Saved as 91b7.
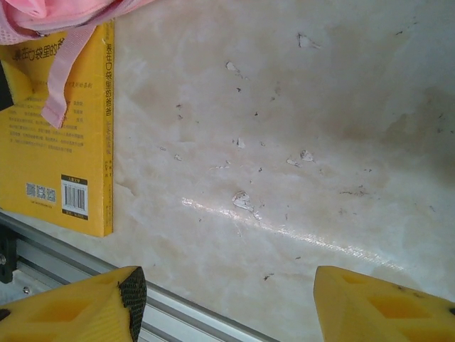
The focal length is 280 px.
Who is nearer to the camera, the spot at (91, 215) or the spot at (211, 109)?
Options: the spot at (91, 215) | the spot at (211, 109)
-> the spot at (211, 109)
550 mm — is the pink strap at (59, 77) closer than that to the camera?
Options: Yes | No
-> Yes
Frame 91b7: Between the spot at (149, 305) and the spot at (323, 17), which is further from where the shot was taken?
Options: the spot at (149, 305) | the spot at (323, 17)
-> the spot at (149, 305)
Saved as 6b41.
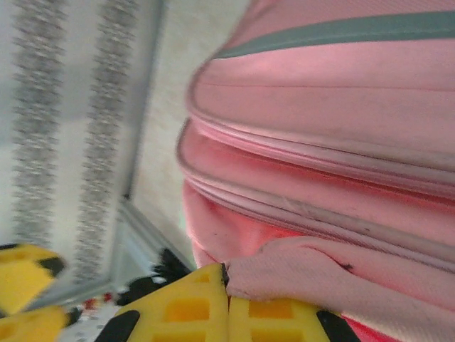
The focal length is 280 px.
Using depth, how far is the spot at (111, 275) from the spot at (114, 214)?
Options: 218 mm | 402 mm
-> 218 mm
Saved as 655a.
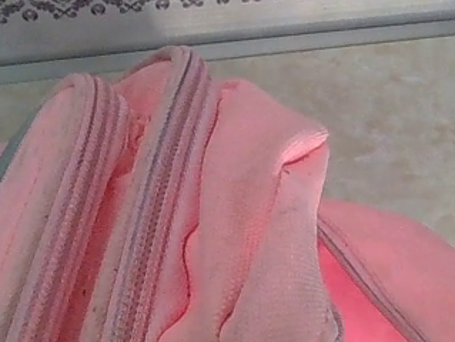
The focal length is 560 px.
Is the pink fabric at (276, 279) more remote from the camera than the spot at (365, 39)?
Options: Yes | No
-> No
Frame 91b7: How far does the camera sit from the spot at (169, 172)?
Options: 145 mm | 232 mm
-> 232 mm
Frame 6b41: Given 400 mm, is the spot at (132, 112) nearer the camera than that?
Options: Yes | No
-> No
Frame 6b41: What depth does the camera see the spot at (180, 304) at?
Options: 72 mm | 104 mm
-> 72 mm
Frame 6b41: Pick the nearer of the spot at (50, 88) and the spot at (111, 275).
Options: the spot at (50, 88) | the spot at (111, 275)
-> the spot at (50, 88)
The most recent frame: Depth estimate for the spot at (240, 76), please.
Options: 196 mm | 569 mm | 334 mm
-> 569 mm
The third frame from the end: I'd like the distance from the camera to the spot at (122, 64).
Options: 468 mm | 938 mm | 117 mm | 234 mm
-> 234 mm
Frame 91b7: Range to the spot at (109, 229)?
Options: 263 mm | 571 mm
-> 263 mm
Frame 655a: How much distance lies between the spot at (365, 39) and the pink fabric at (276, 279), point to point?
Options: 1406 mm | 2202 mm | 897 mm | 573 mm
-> 573 mm
